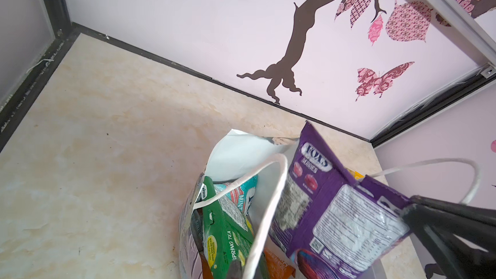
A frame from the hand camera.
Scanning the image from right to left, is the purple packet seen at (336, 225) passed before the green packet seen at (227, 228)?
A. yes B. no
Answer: A. yes
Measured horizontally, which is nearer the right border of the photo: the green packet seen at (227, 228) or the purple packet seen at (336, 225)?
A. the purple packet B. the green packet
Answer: A. the purple packet
